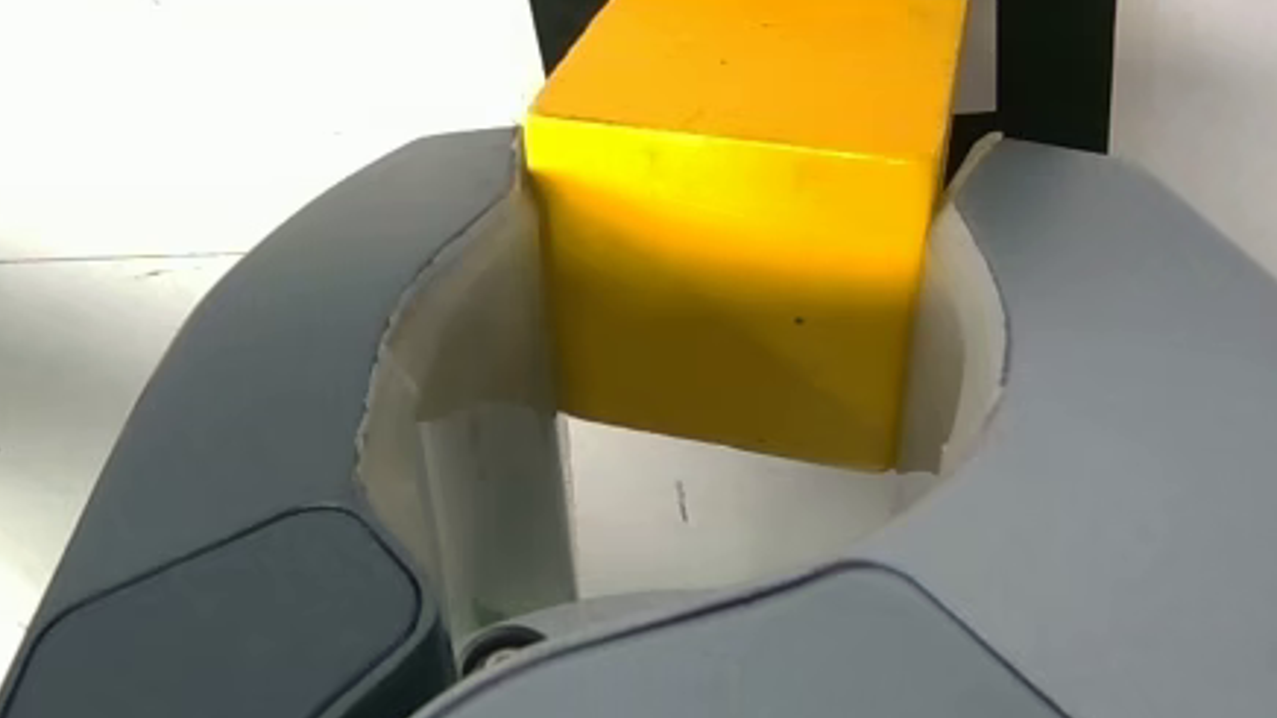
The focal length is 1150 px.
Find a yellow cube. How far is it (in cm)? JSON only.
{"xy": [736, 145], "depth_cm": 10.5}
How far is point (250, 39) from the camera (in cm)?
22.6
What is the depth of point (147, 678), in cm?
6.7
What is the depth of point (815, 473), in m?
0.25
